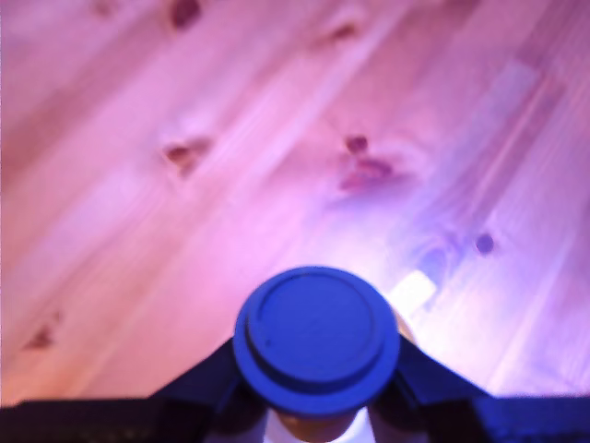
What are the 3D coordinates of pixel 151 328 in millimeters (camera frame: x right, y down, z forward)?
(-83, 58, 237)

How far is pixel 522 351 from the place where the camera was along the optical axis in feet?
0.771

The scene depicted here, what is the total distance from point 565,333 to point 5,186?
0.348 metres

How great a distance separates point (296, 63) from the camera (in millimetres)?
293

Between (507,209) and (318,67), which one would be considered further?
(318,67)

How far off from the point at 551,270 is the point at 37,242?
30.8 centimetres

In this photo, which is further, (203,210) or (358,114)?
(358,114)

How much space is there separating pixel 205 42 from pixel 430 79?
16.0cm

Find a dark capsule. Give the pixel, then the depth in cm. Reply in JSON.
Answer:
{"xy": [316, 332], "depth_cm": 7.9}

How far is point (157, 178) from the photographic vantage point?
265 millimetres

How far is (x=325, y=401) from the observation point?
7.3cm

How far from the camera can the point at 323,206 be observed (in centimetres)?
26.0

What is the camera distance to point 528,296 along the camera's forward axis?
0.244 metres

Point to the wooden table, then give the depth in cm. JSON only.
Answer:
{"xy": [185, 185], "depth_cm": 26.4}

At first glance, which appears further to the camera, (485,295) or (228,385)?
(485,295)

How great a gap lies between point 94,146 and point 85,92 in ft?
0.139

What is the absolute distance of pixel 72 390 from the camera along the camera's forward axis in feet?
0.742

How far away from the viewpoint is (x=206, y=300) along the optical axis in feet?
0.793

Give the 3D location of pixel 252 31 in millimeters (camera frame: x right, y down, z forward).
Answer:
(-33, -139, 301)
